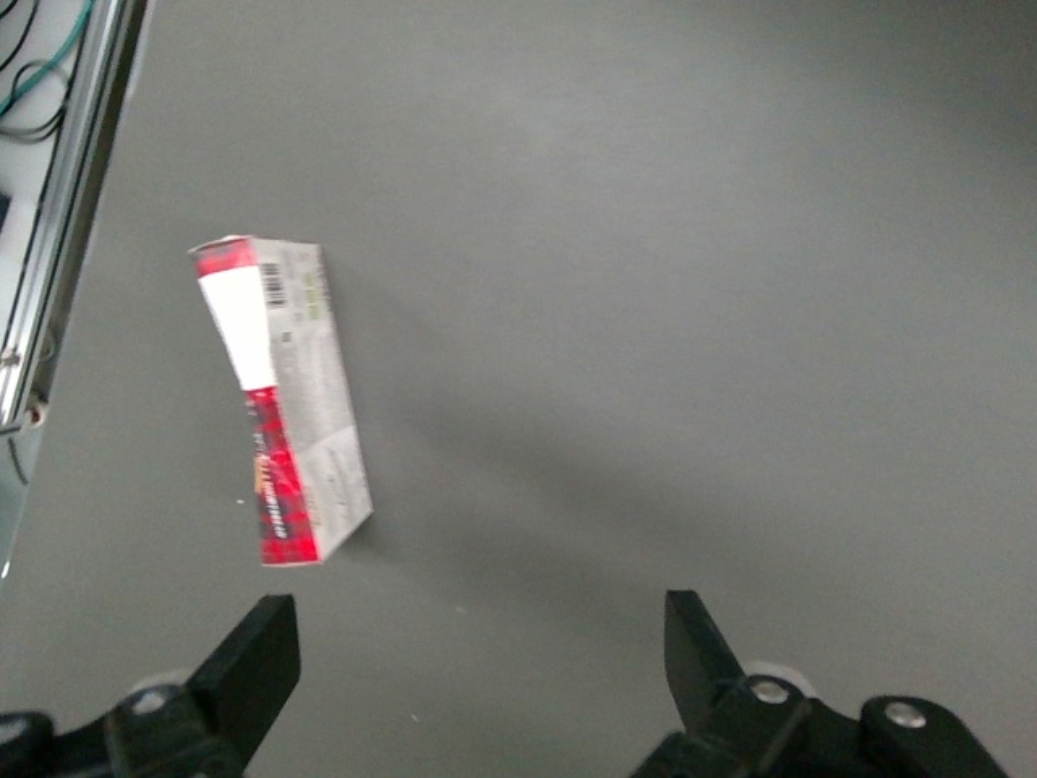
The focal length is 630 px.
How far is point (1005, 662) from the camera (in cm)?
46.2
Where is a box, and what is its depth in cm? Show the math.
Pixel: (264, 287)
Endpoints: (252, 236), (326, 559)
Size in pixels = √((326 − 252)² + (559 − 236)²) = 331 px
True size ≈ 21.2 cm
Depth = focal length × true size / size in pixels = 630 × 21.2 / 331 = 40.4 cm
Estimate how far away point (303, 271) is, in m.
0.444
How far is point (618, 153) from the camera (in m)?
0.434
